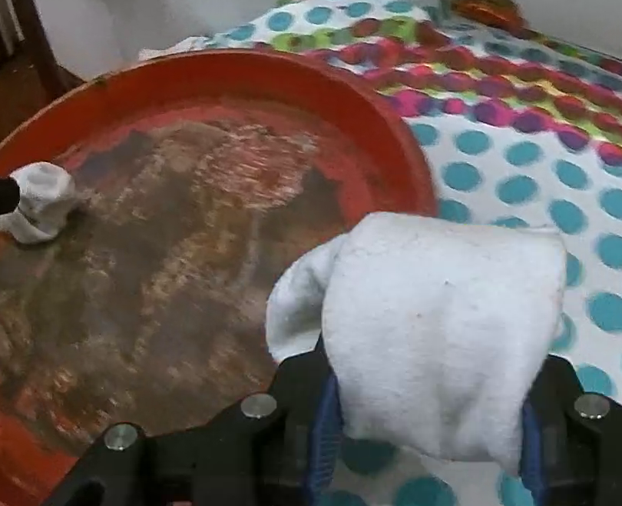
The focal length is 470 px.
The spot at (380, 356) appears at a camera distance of 9.2 cm.
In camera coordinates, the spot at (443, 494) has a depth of 16.4 cm.
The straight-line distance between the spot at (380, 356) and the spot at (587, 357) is 14.6 cm.
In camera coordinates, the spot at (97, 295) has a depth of 24.9 cm.
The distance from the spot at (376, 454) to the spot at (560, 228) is 15.4 cm.
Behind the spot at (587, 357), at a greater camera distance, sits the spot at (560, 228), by 4.6 cm.
